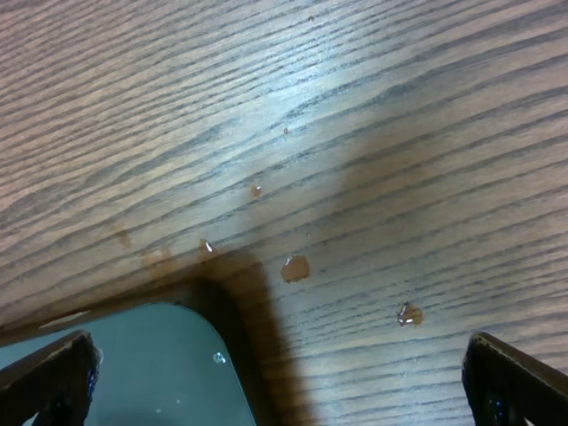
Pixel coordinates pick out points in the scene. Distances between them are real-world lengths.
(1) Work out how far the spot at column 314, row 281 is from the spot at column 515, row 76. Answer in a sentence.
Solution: From the spot at column 314, row 281 to the spot at column 515, row 76 it is 122 mm.
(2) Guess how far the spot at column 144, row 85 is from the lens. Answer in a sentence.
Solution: From the lens, the spot at column 144, row 85 is about 176 mm away.
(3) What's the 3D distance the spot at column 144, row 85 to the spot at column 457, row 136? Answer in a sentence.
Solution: The 3D distance between the spot at column 144, row 85 and the spot at column 457, row 136 comes to 141 mm.
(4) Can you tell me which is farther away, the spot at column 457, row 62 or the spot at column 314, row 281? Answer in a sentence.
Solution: From the camera's viewpoint, the farther of the spot at column 457, row 62 and the spot at column 314, row 281 is the spot at column 314, row 281.
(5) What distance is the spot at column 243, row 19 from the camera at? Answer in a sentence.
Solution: From the lens, the spot at column 243, row 19 is about 164 mm away.
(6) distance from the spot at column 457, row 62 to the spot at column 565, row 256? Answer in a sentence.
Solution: The Euclidean distance from the spot at column 457, row 62 to the spot at column 565, row 256 measures 97 mm.
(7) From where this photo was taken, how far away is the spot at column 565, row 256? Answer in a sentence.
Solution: The distance from the camera to the spot at column 565, row 256 is 168 mm.
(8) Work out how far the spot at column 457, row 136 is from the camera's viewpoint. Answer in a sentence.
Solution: From the viewpoint of this photo, the spot at column 457, row 136 is 163 mm away.
